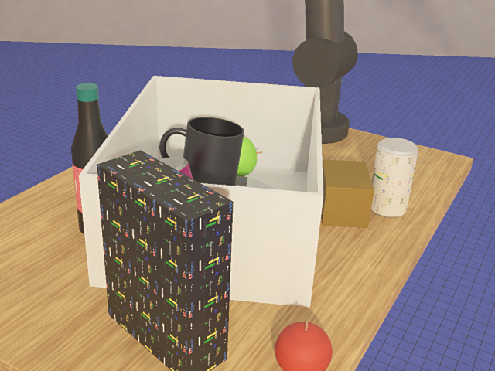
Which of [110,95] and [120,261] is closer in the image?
[120,261]

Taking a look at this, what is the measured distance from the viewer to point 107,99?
3384mm

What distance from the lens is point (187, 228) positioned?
579 mm

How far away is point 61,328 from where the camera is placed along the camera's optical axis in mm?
749

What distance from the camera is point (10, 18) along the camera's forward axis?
424.8cm

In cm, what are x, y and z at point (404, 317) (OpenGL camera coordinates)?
(47.9, -40.3, -185.2)

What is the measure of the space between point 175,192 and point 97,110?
300 mm

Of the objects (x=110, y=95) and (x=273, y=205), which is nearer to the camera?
(x=273, y=205)

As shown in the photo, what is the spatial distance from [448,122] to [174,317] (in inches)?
115.80

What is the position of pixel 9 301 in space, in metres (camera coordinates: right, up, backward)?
(-0.310, -0.151, -0.791)

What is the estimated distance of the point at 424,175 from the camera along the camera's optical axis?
3.837 feet

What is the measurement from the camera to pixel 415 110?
11.324ft

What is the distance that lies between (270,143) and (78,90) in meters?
0.405

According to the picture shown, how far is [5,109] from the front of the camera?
3.186 m

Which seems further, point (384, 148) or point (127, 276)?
point (384, 148)

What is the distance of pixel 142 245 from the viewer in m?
0.653

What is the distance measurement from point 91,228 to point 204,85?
408mm
